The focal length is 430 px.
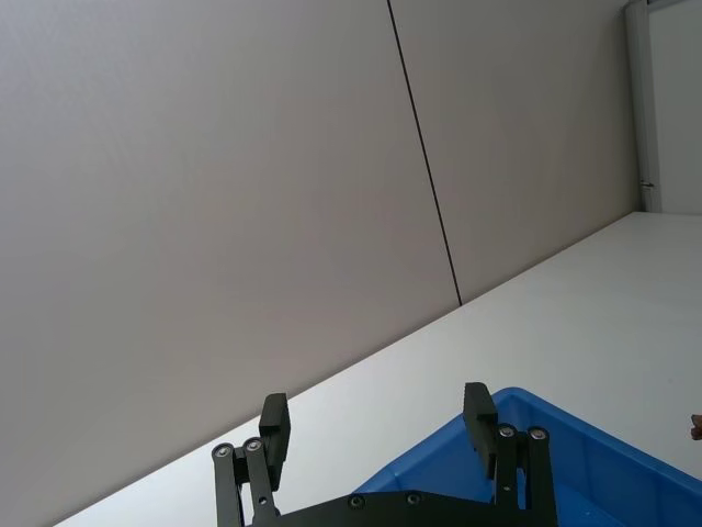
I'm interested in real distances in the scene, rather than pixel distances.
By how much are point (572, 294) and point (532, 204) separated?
0.531 ft

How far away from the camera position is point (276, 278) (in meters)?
0.511

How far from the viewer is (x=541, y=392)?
43.5 centimetres

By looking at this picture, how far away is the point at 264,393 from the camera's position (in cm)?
52.5

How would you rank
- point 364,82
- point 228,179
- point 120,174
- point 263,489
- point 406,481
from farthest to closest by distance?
point 364,82 → point 228,179 → point 120,174 → point 406,481 → point 263,489

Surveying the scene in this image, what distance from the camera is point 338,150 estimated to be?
0.528m

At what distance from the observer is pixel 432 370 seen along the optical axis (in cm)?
51.9

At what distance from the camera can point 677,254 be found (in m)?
0.607

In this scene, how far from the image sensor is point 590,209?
73.7cm

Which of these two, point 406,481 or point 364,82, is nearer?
point 406,481

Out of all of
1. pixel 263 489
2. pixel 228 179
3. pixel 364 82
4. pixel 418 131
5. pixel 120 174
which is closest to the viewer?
pixel 263 489

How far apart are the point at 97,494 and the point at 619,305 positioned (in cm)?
64.0

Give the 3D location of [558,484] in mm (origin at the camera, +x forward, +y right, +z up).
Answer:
(328, 158, -175)

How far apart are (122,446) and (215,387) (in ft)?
0.360

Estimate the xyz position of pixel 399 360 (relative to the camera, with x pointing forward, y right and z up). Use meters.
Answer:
(0.557, 0.060, -0.133)

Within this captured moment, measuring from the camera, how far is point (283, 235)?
0.508m

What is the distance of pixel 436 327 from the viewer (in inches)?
23.97

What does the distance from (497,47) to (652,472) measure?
0.540m

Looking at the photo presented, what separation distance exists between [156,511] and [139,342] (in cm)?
16.5

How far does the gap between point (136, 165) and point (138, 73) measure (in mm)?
90

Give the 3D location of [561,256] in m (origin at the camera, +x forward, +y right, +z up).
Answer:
(0.712, 0.344, 0.001)

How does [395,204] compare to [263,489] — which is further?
[395,204]

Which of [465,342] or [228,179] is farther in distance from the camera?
[465,342]
